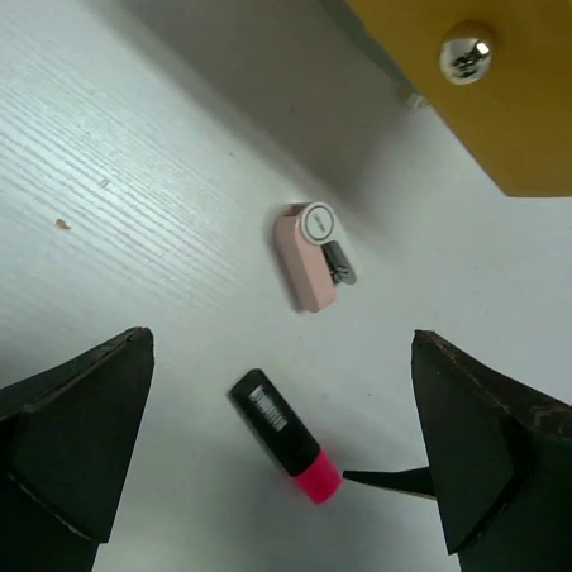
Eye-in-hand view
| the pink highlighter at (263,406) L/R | left |
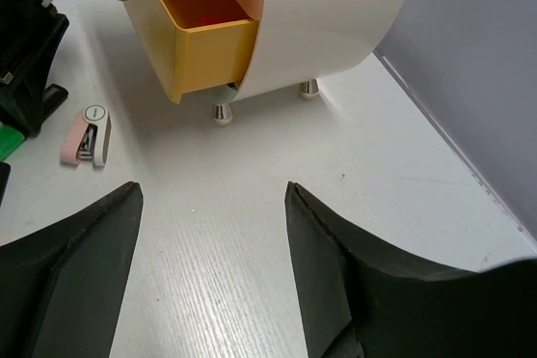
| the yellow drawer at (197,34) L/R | left |
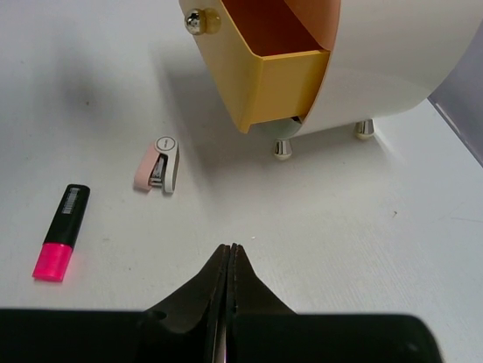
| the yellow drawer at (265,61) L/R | right |
